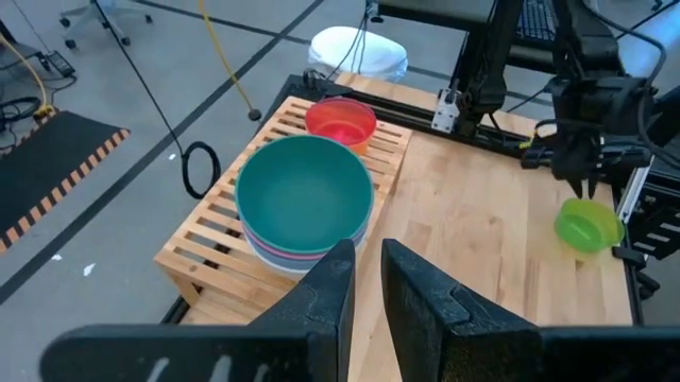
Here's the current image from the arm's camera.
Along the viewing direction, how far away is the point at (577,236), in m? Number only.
0.701
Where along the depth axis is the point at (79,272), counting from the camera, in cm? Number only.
148.9
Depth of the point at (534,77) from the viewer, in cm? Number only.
250.8
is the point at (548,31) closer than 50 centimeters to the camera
No.
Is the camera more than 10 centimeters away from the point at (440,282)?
No.
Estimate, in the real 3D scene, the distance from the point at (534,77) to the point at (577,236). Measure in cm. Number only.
224.0
